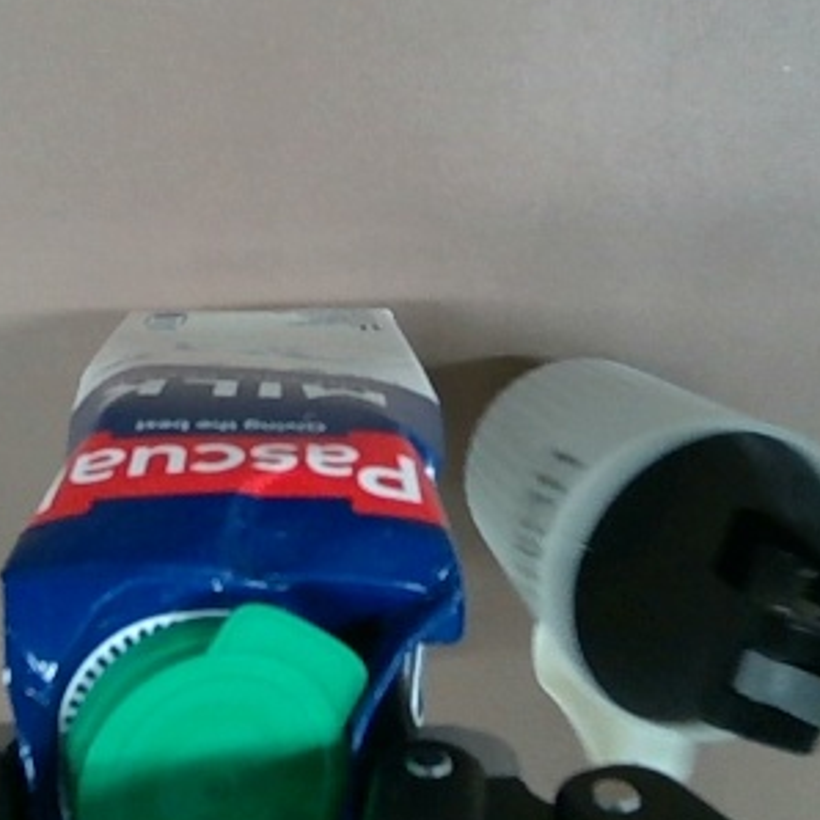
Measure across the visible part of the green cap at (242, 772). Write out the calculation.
Actual span ≈ 3.0 cm
Opposite edges: (63, 741), (344, 791)
Apparent span = √((344 − 63)² + (791 − 741)²) = 285 px
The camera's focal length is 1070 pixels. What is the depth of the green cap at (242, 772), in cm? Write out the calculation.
Depth = focal length × actual span / apparent span = 1070 × 3.0 / 285 = 11.3 cm
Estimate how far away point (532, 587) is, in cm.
27.6
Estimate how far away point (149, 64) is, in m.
0.340
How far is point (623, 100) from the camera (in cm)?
35.7
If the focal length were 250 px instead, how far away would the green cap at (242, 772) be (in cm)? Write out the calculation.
Depth = focal length × actual span / apparent span = 250 × 3.0 / 285 = 2.6 cm
